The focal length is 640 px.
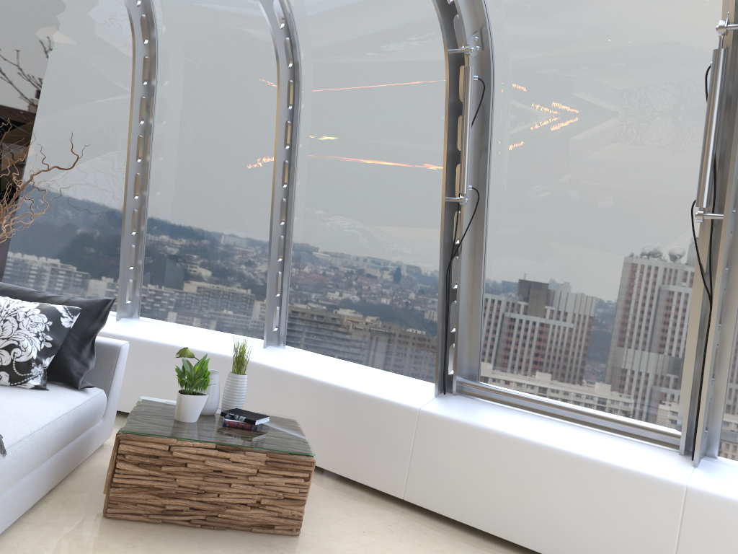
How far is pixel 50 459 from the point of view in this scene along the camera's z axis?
306 centimetres

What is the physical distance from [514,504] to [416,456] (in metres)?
0.67

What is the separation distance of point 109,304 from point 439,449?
2.24 meters

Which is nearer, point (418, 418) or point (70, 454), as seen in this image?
point (70, 454)

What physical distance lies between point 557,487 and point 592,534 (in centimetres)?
28

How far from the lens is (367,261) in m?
4.76

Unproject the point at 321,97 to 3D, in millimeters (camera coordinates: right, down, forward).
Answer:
(-359, -1346, 4785)

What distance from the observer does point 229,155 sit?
16.7ft

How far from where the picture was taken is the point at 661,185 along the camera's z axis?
3.49 m

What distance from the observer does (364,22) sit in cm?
427

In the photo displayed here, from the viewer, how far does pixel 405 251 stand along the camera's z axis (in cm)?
455

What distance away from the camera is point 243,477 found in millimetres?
3168

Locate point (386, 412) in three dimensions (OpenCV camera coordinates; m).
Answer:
(0.11, 0.88, 4.16)

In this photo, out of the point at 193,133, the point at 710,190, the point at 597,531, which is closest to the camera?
the point at 710,190

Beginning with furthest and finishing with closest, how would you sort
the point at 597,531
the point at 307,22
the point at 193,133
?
1. the point at 193,133
2. the point at 307,22
3. the point at 597,531

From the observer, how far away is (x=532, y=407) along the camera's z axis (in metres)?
3.97

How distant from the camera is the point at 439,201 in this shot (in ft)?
14.2

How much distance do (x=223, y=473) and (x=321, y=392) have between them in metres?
1.40

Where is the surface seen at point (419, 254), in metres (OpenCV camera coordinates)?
(0.36, -0.16, 4.48)

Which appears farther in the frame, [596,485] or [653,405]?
[653,405]

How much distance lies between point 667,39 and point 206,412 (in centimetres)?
322

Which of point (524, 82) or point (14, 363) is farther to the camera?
point (524, 82)

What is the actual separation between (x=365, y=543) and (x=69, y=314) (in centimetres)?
213
